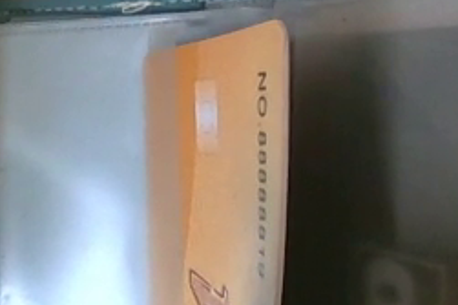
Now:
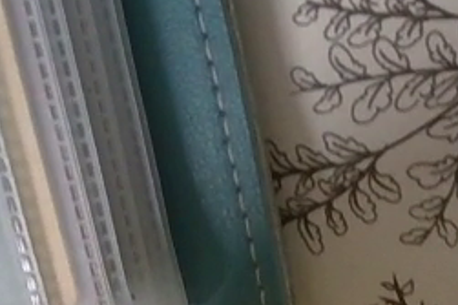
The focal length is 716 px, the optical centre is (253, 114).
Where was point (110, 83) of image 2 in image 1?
out of view
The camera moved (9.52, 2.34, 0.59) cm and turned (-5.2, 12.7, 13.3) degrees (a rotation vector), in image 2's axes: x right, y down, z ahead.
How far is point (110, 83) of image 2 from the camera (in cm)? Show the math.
Same point in image 1: out of view, so can't triangulate
Estimated depth: about 8.2 cm
